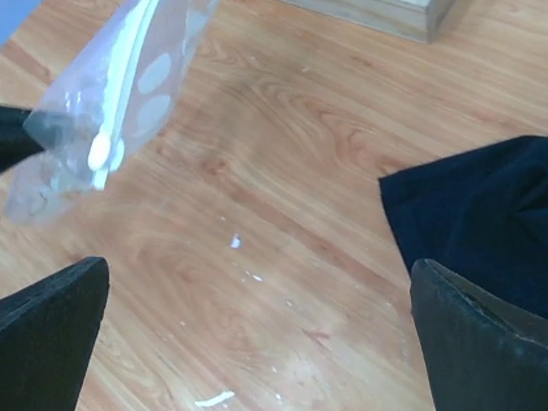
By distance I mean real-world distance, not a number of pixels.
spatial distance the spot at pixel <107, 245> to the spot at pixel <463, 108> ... 36.6 cm
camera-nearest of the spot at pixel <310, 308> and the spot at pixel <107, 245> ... the spot at pixel <310, 308>
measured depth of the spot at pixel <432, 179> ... 43.0 cm
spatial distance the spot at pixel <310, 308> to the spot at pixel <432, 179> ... 14.9 cm
